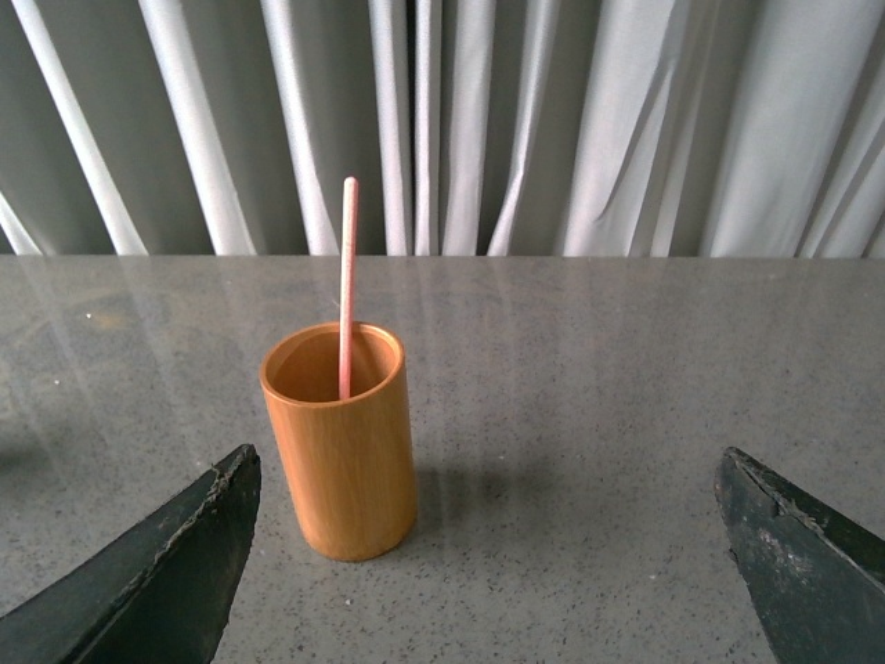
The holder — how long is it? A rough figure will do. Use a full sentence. At its longest, the holder measures roughly 150 millimetres.
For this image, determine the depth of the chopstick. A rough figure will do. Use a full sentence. Looking through the camera, the chopstick is about 334 millimetres away.
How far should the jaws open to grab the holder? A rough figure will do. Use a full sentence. To grasp the holder, the gripper must open about 74 millimetres.
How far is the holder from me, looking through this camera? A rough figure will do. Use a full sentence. Seen from the camera, the holder lies at a depth of 295 millimetres.
